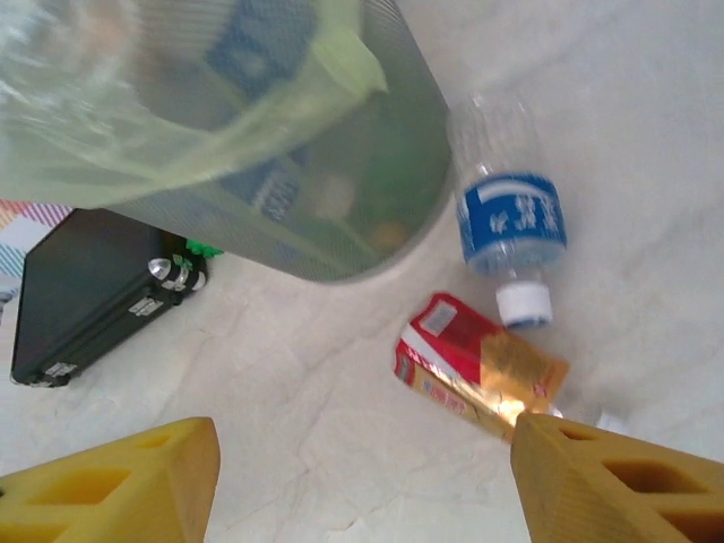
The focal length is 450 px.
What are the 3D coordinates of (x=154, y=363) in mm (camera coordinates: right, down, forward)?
(-231, 103, 505)

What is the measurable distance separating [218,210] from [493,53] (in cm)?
28.2

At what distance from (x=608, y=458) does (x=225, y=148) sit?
0.542 feet

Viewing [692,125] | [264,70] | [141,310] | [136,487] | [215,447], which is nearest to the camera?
[136,487]

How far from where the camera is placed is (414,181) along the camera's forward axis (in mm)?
313

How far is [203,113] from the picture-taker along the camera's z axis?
16.1 cm

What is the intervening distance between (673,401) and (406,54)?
0.827 ft

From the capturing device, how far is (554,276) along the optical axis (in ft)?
0.98

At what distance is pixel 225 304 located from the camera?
1.539ft

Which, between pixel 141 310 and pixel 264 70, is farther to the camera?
pixel 141 310

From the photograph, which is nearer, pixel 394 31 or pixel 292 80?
pixel 292 80

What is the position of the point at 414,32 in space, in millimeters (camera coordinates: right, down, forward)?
(58, -241, 441)

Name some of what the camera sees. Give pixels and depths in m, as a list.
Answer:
- blue label (510,215): 0.262 m
- flat black case (85,296): 0.504 m

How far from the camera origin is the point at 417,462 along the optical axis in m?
0.31

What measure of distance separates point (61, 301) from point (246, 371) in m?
0.28

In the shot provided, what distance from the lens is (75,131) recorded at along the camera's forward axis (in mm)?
142

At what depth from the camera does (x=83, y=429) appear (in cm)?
54.1

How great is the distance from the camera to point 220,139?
0.17 meters
